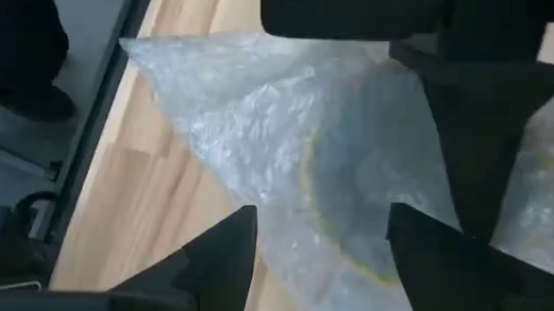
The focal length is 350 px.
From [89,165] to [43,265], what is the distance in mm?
72

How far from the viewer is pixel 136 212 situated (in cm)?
23.7

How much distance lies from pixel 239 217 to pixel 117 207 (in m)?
0.18

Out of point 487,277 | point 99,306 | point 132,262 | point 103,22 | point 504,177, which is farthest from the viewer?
point 103,22

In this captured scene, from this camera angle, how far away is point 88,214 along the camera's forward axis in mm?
240

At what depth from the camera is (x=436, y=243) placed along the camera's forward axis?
0.08 meters

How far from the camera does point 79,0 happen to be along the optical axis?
1095mm

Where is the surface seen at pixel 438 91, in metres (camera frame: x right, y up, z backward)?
(0.053, 0.021, -0.111)

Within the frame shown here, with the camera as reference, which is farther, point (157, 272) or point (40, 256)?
point (40, 256)

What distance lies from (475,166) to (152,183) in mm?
199

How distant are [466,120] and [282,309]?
0.16 meters

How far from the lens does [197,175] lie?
9.34 inches

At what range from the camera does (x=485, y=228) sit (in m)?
0.12

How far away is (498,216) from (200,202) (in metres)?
0.17

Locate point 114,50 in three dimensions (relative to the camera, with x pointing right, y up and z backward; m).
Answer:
(-0.122, 0.079, -0.263)

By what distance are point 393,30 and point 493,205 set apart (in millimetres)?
77

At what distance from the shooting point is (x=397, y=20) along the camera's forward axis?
0.08m

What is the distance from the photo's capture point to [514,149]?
0.10 meters

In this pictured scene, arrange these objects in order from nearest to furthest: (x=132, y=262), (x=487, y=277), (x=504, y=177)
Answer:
(x=487, y=277)
(x=504, y=177)
(x=132, y=262)

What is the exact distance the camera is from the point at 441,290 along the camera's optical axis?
7.4 centimetres

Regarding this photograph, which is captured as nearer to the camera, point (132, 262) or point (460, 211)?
point (460, 211)

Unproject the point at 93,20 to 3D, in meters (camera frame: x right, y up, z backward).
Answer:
(-0.566, 0.416, -1.075)

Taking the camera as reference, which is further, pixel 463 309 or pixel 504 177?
pixel 504 177
